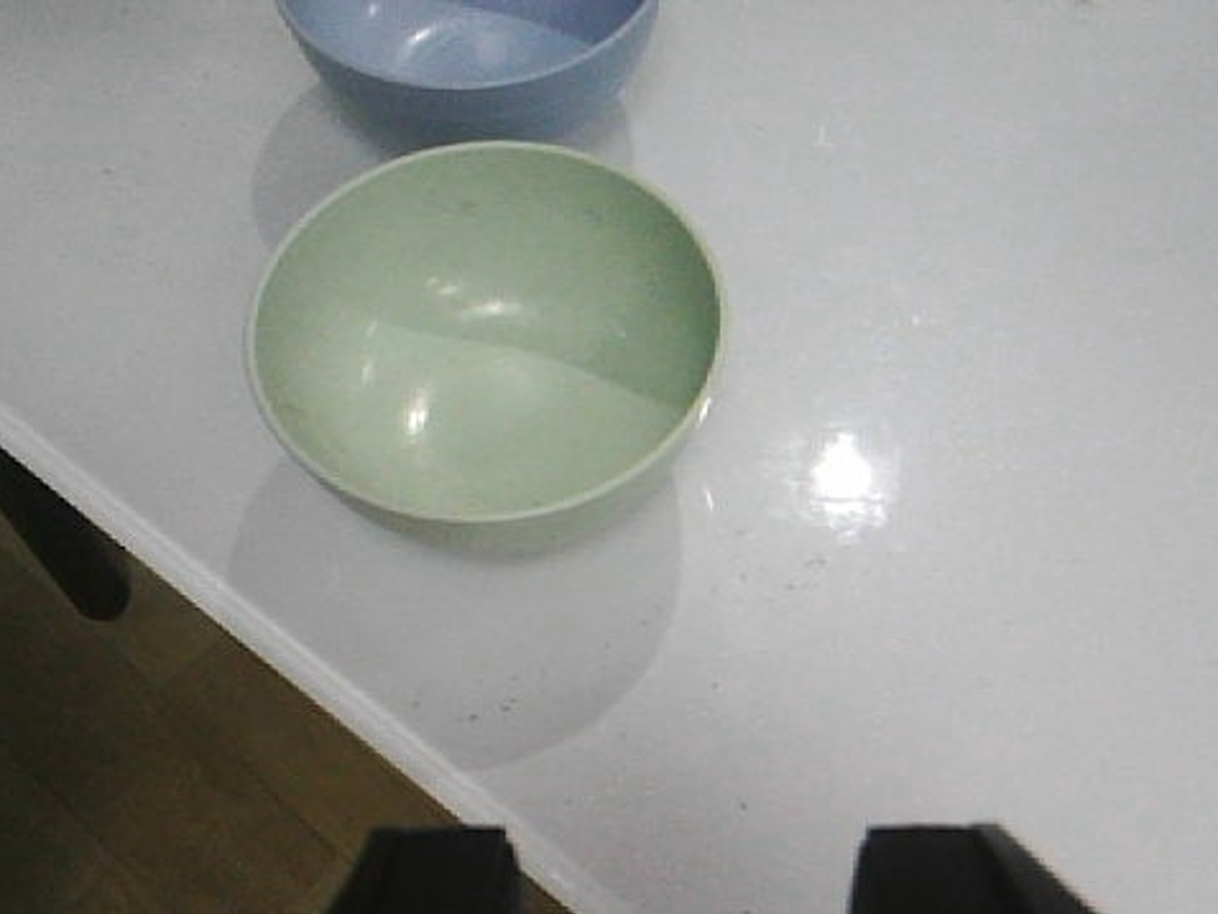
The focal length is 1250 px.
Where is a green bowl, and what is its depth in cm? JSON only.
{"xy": [481, 333], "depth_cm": 40.2}
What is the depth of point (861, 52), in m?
0.492
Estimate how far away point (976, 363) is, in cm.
42.2
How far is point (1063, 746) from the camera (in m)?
0.359
